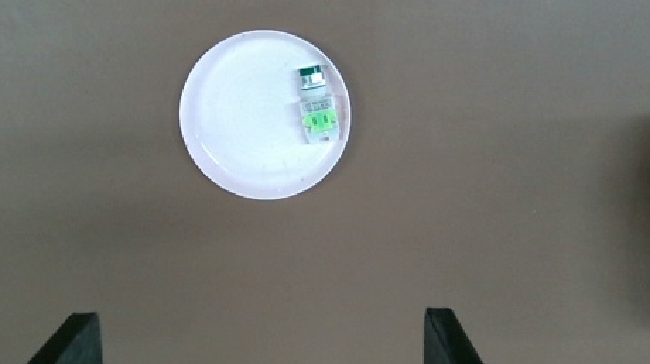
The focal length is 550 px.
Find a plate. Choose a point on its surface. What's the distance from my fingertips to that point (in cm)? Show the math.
Where the fingertips would meet: pixel (266, 321), depth ≈ 16.4 cm
Plate: pixel (242, 123), depth ≈ 60.5 cm
Forward = object depth - fingertip depth = 60.5 - 16.4 = 44.1 cm
Right of the fingertips ≈ -5.5 cm
Down from the fingertips ≈ -5.2 cm
Straight-line distance = √(forward² + right² + down²) = √(44.1² + (-5.5)² + (-5.2)²) = 44.7 cm
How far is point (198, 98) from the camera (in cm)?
59.9
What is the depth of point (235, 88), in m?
0.600
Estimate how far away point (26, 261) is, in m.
0.635
